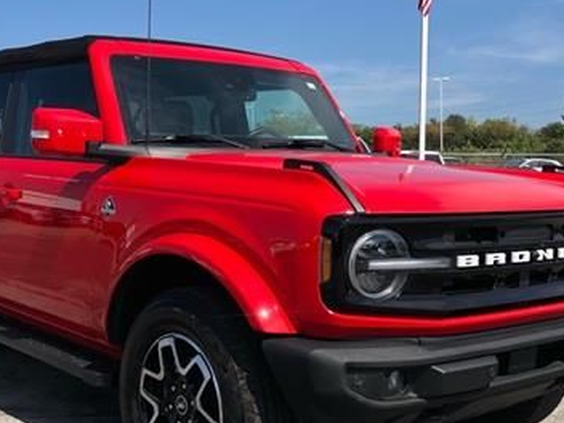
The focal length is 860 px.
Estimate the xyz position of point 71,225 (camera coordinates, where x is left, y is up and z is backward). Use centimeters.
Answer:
(101, -6, -402)

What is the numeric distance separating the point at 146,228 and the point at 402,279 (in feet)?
3.71

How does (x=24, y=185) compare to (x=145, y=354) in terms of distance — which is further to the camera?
(x=24, y=185)

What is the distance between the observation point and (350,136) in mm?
5037

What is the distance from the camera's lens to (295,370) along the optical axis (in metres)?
2.86

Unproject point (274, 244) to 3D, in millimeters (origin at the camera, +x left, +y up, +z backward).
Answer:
(27, -116, -3018)

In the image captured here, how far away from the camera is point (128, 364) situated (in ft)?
11.9

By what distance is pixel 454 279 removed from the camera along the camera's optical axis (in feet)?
10.2

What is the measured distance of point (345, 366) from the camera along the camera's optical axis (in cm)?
279

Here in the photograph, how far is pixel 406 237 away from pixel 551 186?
1.05 m

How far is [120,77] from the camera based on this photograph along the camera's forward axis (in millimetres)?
4205

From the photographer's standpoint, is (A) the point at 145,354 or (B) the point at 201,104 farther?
(B) the point at 201,104

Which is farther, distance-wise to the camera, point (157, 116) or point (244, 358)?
point (157, 116)

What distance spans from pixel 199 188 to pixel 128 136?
2.62 ft

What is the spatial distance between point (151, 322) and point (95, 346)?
0.82 meters

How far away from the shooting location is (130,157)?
3734 mm

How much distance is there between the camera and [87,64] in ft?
13.9

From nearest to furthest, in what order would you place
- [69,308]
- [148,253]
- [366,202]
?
[366,202], [148,253], [69,308]

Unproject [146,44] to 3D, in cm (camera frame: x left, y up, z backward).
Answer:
(71, 88, -447)

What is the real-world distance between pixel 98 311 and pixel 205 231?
35.3 inches

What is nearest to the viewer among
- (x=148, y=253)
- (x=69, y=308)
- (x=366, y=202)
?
(x=366, y=202)

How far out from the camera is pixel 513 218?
3266 millimetres

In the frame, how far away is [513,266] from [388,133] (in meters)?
2.43
